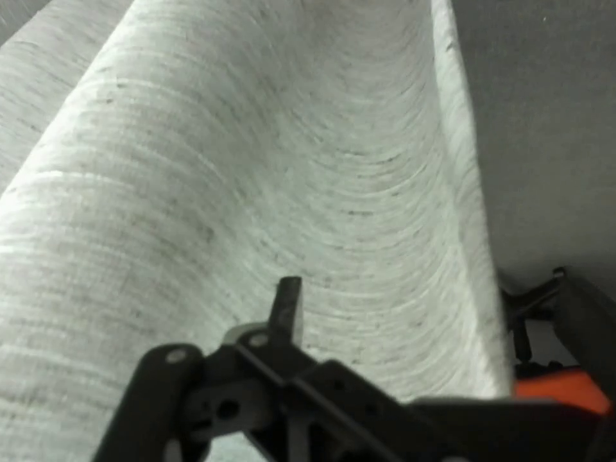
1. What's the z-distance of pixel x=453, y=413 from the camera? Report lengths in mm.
91
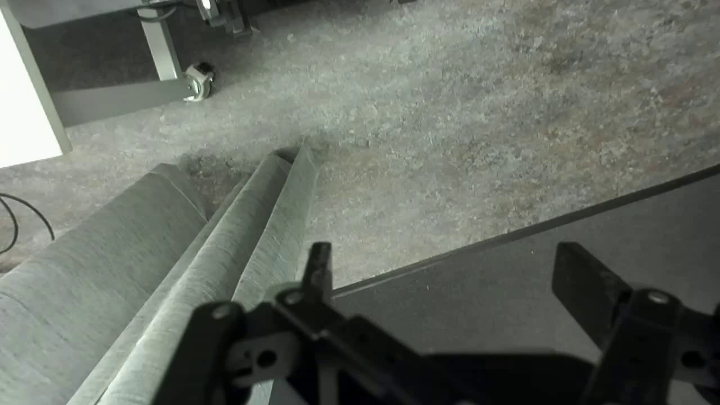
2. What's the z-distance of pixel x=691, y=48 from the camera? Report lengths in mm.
1303
